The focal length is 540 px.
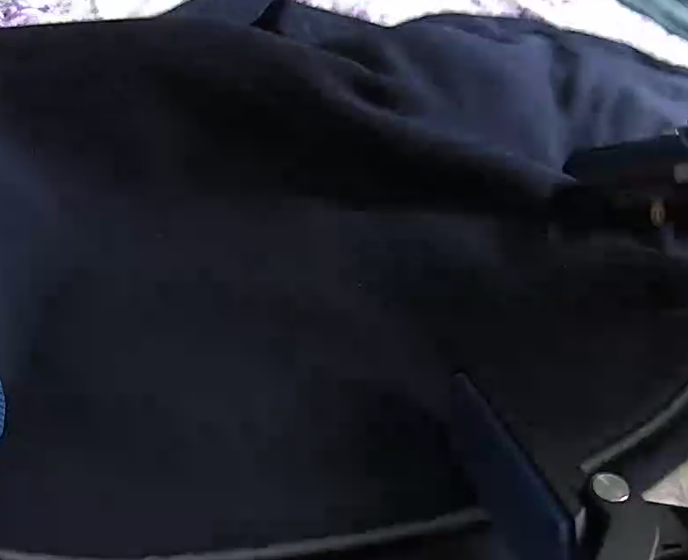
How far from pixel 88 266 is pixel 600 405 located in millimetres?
133

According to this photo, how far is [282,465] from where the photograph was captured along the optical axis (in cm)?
10.4

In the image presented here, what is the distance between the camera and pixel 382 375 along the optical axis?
120mm

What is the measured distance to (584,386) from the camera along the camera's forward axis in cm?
12.8

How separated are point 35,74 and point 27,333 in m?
0.076

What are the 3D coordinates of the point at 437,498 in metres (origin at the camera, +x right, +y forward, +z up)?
(0.021, 0.106, -0.045)

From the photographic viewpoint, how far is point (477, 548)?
10.2cm

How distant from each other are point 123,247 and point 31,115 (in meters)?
0.049

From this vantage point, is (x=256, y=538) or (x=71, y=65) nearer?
(x=256, y=538)

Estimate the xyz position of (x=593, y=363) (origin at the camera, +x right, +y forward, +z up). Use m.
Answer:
(0.068, 0.132, -0.023)

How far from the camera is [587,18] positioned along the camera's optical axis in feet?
1.144

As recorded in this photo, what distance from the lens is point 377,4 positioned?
278 mm

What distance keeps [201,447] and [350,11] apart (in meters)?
0.243

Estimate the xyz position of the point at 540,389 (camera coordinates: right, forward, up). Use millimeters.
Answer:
(50, 126, -27)

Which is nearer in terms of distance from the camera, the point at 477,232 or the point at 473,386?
the point at 473,386

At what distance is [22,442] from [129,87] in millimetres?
96

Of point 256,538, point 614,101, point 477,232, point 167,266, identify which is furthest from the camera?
point 614,101

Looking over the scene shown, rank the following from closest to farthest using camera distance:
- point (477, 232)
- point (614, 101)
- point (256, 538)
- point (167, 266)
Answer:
point (256, 538), point (167, 266), point (477, 232), point (614, 101)

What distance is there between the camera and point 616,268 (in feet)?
0.485

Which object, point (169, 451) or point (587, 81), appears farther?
point (587, 81)

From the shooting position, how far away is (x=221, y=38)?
0.138 meters

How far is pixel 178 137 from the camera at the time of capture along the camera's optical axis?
134mm
